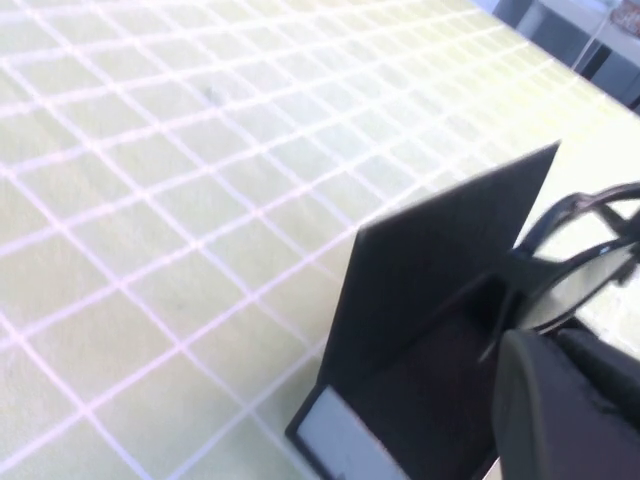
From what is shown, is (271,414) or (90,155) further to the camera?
(90,155)

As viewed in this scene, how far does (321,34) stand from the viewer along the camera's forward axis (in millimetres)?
547

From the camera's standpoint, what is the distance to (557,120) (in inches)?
24.36

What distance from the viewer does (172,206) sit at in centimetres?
31.5

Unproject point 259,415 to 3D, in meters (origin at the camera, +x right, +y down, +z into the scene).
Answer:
(-0.023, 0.069, 0.248)

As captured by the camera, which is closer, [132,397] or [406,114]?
[132,397]

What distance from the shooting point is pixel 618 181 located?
56.4 cm

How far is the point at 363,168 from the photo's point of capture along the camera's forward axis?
16.25 inches

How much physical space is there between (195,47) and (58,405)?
302mm

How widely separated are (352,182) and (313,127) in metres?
0.058

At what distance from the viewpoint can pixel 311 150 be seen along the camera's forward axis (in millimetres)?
404

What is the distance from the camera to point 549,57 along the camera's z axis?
0.775 m

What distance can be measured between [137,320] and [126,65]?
20.6 centimetres

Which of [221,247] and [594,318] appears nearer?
[221,247]

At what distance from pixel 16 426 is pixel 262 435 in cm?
8.9

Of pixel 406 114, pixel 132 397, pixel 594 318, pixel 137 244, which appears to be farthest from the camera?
pixel 406 114

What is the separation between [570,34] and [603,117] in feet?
1.349

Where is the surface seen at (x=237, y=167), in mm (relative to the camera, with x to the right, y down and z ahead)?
(-47, -48, 360)

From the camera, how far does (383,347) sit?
10.20 inches

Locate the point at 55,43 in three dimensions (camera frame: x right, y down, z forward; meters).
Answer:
(-0.163, -0.128, 0.380)

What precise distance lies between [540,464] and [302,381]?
0.737ft

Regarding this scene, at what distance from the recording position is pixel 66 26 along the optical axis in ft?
1.307

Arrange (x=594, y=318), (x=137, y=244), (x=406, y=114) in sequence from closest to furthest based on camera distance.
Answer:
(x=137, y=244)
(x=594, y=318)
(x=406, y=114)
